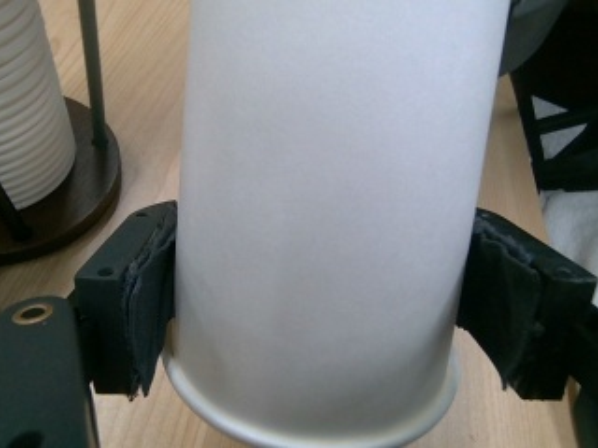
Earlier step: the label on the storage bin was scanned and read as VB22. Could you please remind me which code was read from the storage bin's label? It was VB22.
depth check: the cup at [331, 204] vs the point at [539, 232], which is farther
Format: JSON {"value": "point at [539, 232]"}
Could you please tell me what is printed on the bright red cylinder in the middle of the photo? The cylinder in the middle is actually a plain silvery-white, not red, and no print is visible on it.
Looking at this photo, what's the depth of the point at [45, 230]? (Unit: millimeters) Format: JSON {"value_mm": 174}
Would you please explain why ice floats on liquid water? Ice floats because water expands as it freezes, making ice less dense than liquid water.
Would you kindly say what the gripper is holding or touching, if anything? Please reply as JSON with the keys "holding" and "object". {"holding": true, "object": "smooth cylindrical metallic-looking container with a rim"}
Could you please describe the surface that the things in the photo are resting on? They are on a light-coloured surface with a wood grain.
